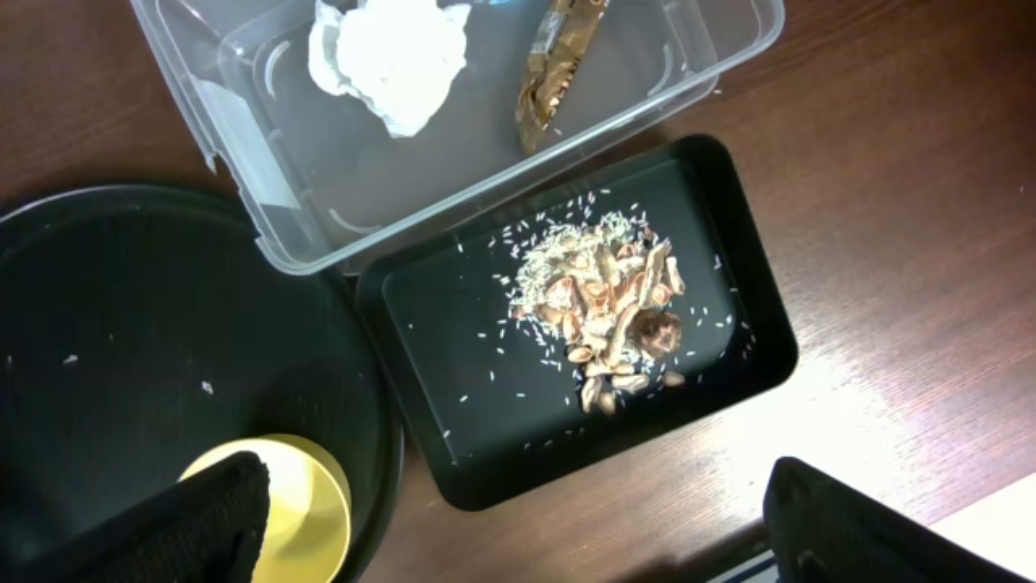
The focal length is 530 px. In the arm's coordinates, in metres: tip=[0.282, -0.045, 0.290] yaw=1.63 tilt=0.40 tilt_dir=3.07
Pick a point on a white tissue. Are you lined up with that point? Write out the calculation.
White tissue: pixel (386, 47)
Going straight down, the gripper lands at: (493, 323)
Gap right in the image ~ -0.067 m
Gap up in the image ~ 0.172 m
Image right, in the arm's axes = (cos(yaw), sin(yaw)) = (cos(1.63), sin(1.63)) = (-0.059, 0.998)
Image up, in the arm's axes = (-sin(yaw), cos(yaw)) = (-0.998, -0.059)
Move = gap right * image right + gap up * image up = -0.067 * (-0.059, 0.998) + 0.172 * (-0.998, -0.059) = (-0.168, -0.077) m
Target = tip + move = (0.282, -0.045) + (-0.168, -0.077) = (0.114, -0.122) m
Length of the move = sqrt((-0.168)**2 + (-0.077)**2) = 0.185 m
Lined up (within 0.02 m)? 0.185 >= 0.02, so no
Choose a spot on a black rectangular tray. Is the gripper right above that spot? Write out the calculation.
Black rectangular tray: pixel (505, 431)
Going straight down, the gripper lands at: (493, 323)
Gap right in the image ~ 0.009 m
Gap up in the image ~ -0.083 m
Image right, in the arm's axes = (cos(yaw), sin(yaw)) = (cos(1.63), sin(1.63)) = (-0.059, 0.998)
Image up, in the arm's axes = (-sin(yaw), cos(yaw)) = (-0.998, -0.059)
Move = gap right * image right + gap up * image up = 0.009 * (-0.059, 0.998) + (-0.083) * (-0.998, -0.059) = (0.082, 0.014) m
Target = tip + move = (0.282, -0.045) + (0.082, 0.014) = (0.364, -0.031) m
Length of the move = sqrt(0.082**2 + 0.014**2) = 0.083 m
Lined up (within 0.02 m)? 0.083 >= 0.02, so no
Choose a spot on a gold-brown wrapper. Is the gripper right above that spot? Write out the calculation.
Gold-brown wrapper: pixel (552, 59)
Going straight down, the gripper lands at: (493, 323)
Gap right in the image ~ 0.038 m
Gap up in the image ~ 0.183 m
Image right, in the arm's axes = (cos(yaw), sin(yaw)) = (cos(1.63), sin(1.63)) = (-0.059, 0.998)
Image up, in the arm's axes = (-sin(yaw), cos(yaw)) = (-0.998, -0.059)
Move = gap right * image right + gap up * image up = 0.038 * (-0.059, 0.998) + 0.183 * (-0.998, -0.059) = (-0.185, 0.027) m
Target = tip + move = (0.282, -0.045) + (-0.185, 0.027) = (0.097, -0.018) m
Length of the move = sqrt((-0.185)**2 + 0.027**2) = 0.187 m
Lined up (within 0.02 m)? 0.187 >= 0.02, so no
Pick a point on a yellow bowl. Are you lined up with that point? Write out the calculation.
Yellow bowl: pixel (311, 499)
Going straight down, the gripper lands at: (493, 323)
Gap right in the image ~ -0.135 m
Gap up in the image ~ -0.132 m
Image right, in the arm's axes = (cos(yaw), sin(yaw)) = (cos(1.63), sin(1.63)) = (-0.059, 0.998)
Image up, in the arm's axes = (-sin(yaw), cos(yaw)) = (-0.998, -0.059)
Move = gap right * image right + gap up * image up = -0.135 * (-0.059, 0.998) + (-0.132) * (-0.998, -0.059) = (0.140, -0.127) m
Target = tip + move = (0.282, -0.045) + (0.140, -0.127) = (0.422, -0.172) m
Length of the move = sqrt(0.140**2 + (-0.127)**2) = 0.189 m
Lined up (within 0.02 m)? 0.189 >= 0.02, so no
